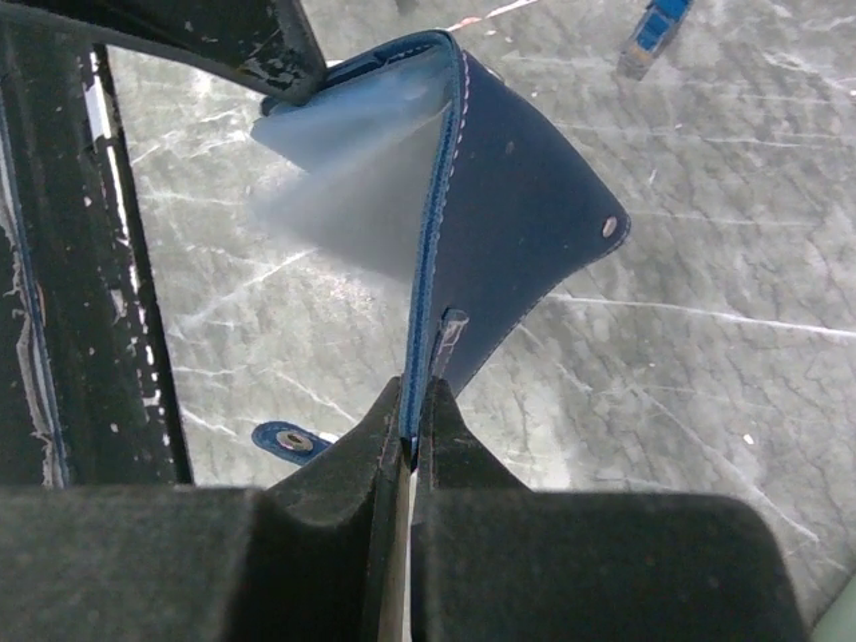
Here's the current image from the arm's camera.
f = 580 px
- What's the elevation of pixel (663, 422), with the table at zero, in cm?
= 0.0
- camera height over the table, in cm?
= 25.8
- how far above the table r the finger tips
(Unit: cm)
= 11.2
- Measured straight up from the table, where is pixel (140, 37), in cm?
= 15.3
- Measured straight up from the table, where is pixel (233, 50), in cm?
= 14.3
